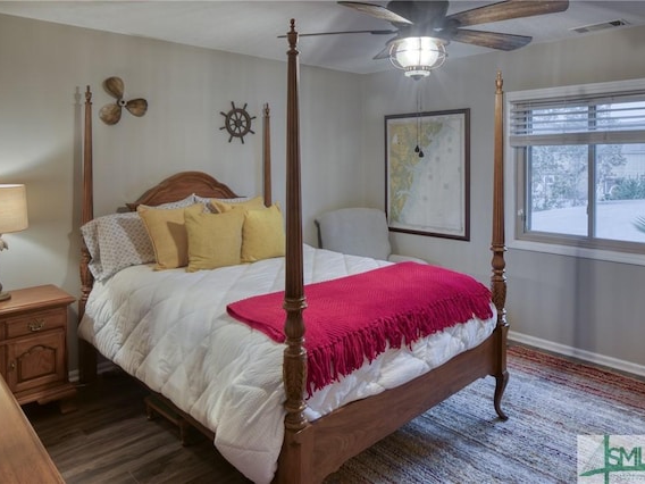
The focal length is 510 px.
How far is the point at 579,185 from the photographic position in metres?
3.80

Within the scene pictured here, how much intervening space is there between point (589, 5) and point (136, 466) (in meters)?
3.47

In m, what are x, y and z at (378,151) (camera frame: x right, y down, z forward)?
(0.57, -0.91, 5.14)

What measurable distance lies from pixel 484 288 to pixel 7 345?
265 cm

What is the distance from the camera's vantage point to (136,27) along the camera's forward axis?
11.1 feet

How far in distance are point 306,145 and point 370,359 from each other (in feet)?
9.83

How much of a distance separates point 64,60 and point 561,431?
12.3 ft

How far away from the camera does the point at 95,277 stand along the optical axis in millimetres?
3277

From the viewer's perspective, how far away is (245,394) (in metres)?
1.91

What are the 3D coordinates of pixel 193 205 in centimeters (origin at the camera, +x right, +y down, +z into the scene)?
(-91, -26, 361)

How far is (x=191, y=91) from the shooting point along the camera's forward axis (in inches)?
154

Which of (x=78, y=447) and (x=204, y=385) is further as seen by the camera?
(x=78, y=447)

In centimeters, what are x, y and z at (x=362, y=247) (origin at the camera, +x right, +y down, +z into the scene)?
(38, 5, 478)

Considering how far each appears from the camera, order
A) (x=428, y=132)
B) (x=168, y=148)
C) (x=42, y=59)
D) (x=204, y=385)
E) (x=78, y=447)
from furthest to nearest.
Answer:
(x=428, y=132) > (x=168, y=148) > (x=42, y=59) > (x=78, y=447) > (x=204, y=385)

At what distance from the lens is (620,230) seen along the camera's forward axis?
362cm

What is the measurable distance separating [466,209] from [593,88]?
1355mm

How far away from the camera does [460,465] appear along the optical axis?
2.50m

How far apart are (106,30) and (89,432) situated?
2.56m

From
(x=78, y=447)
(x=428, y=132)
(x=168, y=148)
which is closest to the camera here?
(x=78, y=447)

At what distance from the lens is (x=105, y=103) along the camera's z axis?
11.5ft

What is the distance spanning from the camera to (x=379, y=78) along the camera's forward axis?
16.5 ft

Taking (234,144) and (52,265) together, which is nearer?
(52,265)

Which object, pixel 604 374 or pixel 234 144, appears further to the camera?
pixel 234 144
